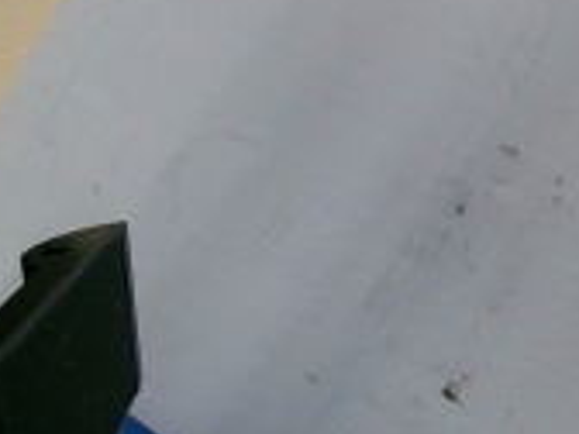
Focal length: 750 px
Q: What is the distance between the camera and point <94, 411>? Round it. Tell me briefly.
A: From the lens, point <94, 411> is about 0.09 m away.
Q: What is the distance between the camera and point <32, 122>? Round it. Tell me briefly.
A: From the lens, point <32, 122> is about 0.36 m away.
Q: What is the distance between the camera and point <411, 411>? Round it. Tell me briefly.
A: From the lens, point <411, 411> is about 0.30 m away.
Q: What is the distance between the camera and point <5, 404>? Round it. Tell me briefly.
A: From the lens, point <5, 404> is about 0.07 m away.
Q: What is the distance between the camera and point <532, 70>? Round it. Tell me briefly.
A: From the lens, point <532, 70> is about 0.31 m away.
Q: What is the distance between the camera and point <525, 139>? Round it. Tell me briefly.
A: From the lens, point <525, 139> is about 0.31 m away.
